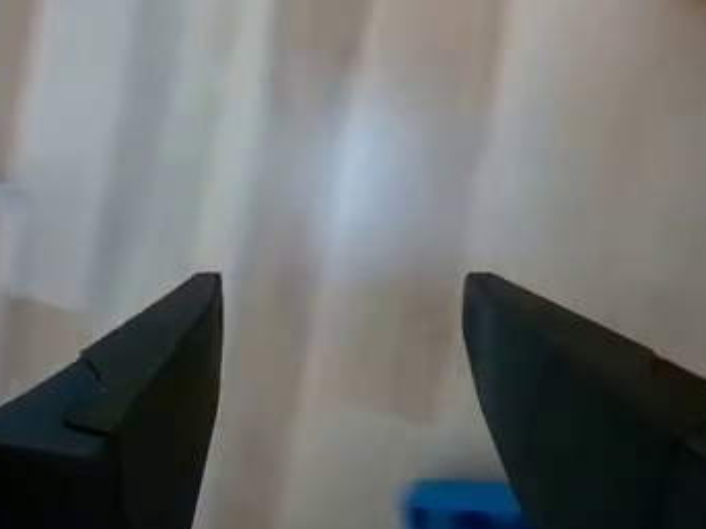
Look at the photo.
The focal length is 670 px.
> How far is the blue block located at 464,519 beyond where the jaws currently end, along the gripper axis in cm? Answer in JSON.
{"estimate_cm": 5.1}
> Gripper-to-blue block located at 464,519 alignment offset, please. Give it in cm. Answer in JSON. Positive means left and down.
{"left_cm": -4.3, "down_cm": 9.7}
